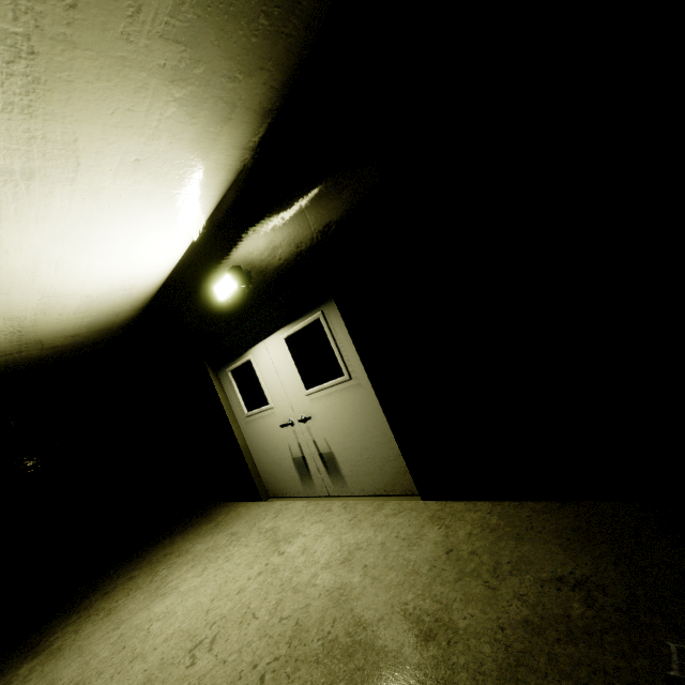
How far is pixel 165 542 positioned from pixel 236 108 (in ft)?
19.6

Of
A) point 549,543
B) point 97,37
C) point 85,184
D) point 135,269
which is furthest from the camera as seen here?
point 135,269

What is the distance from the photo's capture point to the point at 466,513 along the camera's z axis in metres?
2.74

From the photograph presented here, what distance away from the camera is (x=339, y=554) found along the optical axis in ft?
9.62

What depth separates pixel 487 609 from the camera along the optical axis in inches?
71.8

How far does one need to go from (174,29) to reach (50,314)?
390 centimetres

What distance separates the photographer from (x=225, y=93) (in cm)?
231

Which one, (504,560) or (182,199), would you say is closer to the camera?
(504,560)

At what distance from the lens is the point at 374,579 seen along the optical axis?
2.44m

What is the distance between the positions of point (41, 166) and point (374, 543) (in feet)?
12.1

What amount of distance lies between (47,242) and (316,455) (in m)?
3.47

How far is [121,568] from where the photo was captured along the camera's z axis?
502cm

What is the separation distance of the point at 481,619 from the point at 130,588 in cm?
438

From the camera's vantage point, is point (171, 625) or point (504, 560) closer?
point (504, 560)

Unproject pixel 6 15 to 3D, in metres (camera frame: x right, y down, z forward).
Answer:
(-1.46, -1.43, 1.49)

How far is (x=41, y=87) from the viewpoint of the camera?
5.96ft

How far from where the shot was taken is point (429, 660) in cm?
168

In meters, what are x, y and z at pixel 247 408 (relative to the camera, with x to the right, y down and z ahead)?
(-1.42, 0.99, 5.15)

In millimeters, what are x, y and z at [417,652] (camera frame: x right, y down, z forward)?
(387, 1588, 1755)

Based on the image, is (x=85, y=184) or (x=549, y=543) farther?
(x=85, y=184)

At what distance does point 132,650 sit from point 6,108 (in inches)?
156

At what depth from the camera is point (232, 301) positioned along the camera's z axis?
445 centimetres

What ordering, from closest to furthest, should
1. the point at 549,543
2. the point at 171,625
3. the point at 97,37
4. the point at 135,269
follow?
the point at 97,37 → the point at 549,543 → the point at 171,625 → the point at 135,269
